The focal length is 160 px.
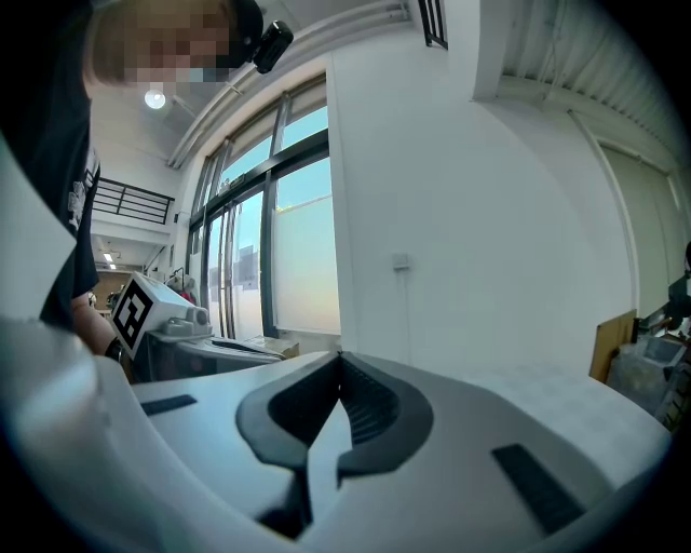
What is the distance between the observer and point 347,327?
0.893m

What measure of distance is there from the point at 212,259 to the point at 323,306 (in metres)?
2.051

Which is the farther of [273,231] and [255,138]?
[255,138]

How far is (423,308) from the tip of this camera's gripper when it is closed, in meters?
0.781

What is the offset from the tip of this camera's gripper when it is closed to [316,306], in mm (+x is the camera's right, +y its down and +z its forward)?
(-228, 242, 1276)

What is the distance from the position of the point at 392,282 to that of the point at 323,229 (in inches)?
32.53

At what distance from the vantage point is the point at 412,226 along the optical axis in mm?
799

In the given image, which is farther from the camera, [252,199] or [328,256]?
[252,199]

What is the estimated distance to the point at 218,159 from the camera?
7.853ft

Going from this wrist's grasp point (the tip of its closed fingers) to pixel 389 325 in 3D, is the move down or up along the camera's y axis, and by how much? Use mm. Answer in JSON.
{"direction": "down", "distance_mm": 230}

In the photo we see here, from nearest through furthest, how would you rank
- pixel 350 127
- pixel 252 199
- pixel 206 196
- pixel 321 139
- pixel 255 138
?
pixel 350 127, pixel 321 139, pixel 252 199, pixel 255 138, pixel 206 196

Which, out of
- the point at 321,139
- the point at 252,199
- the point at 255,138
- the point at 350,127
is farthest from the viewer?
the point at 255,138

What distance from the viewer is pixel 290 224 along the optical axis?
5.077 feet

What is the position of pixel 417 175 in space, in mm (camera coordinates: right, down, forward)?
(413, -544, 793)

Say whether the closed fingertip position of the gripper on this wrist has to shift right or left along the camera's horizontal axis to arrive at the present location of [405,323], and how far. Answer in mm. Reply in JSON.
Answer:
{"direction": "right", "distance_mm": 324}

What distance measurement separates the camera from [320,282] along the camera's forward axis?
1374 mm

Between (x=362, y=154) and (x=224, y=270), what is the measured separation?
2.116 m

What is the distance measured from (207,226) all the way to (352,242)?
275.7 centimetres

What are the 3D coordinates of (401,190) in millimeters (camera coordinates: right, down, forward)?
(319, -455, 827)

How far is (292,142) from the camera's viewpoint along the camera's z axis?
1.638 metres

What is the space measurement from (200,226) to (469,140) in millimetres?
3809

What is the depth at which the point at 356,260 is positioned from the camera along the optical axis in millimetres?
904

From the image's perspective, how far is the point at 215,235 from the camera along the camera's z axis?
83.14 inches

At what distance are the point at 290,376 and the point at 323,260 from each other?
131.3cm

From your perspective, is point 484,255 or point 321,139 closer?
point 484,255

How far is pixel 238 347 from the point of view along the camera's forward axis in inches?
6.38

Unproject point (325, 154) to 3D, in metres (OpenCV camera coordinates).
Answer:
(-0.184, -1.175, 1.422)
